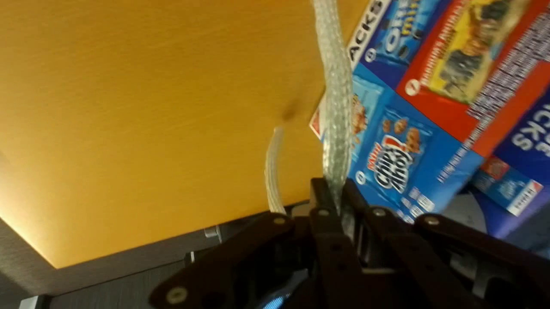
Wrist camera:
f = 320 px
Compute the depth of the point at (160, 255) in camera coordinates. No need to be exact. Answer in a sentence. In camera coordinates, the point at (160, 255) has a depth of 87 in.
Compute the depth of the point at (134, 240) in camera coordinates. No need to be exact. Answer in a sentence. In camera coordinates, the point at (134, 240) has a depth of 21 in.
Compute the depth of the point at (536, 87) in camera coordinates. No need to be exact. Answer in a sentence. In camera coordinates, the point at (536, 87) has a depth of 8 in.
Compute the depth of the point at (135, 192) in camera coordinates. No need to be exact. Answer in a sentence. In camera coordinates, the point at (135, 192) has a depth of 18 in.
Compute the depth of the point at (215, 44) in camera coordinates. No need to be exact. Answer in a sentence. In camera coordinates, the point at (215, 44) has a depth of 14 in.
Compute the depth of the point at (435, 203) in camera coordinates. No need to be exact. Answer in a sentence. In camera coordinates, the point at (435, 203) has a depth of 11 in.
